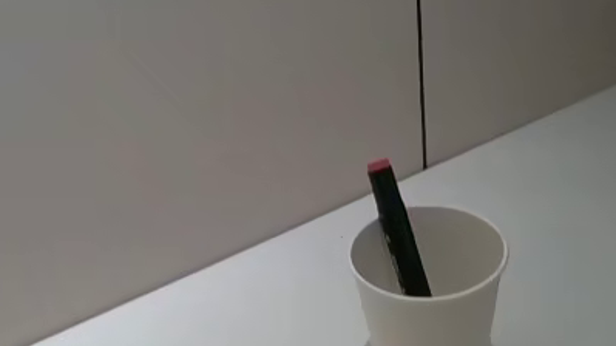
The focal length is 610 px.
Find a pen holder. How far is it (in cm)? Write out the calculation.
Pixel: (425, 340)
Opposite edges: (365, 312), (493, 312)
Apparent size = 493 - 365 = 128 px
Physical size ≈ 6.9 cm
Distance = focal length × physical size / apparent size = 610 × 6.9 / 128 = 32.9 cm
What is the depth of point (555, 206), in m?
0.555
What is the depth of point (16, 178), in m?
0.422
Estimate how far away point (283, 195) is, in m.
0.544
